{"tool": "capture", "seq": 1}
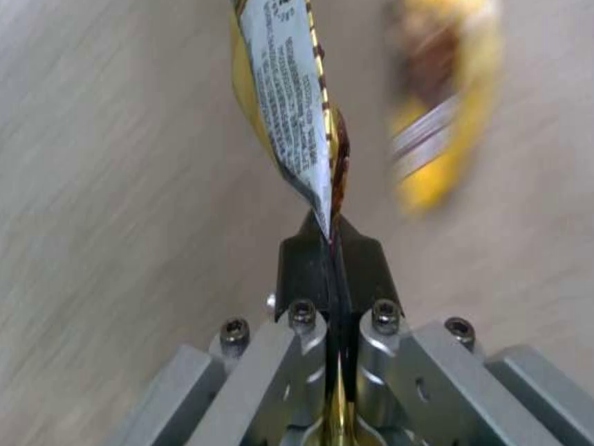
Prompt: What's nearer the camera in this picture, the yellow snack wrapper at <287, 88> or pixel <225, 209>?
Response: yellow snack wrapper at <287, 88>

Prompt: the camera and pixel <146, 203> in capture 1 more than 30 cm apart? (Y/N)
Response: N.

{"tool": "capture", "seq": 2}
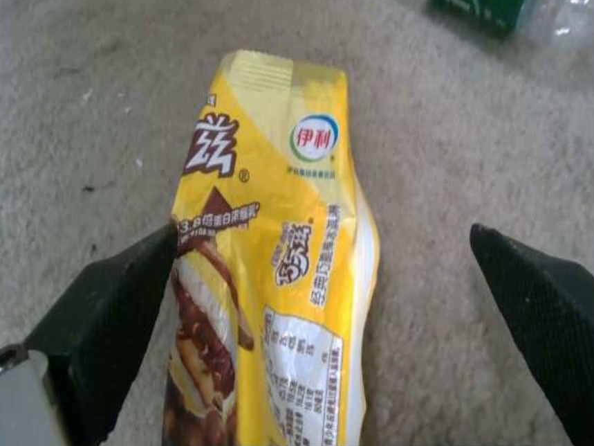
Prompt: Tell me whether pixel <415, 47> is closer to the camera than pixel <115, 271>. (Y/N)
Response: N.

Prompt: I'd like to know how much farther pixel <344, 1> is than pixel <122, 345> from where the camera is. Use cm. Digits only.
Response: 10.4

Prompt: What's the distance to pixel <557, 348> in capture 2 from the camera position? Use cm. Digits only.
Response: 8.7

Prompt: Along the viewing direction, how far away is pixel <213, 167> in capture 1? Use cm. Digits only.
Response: 23.2

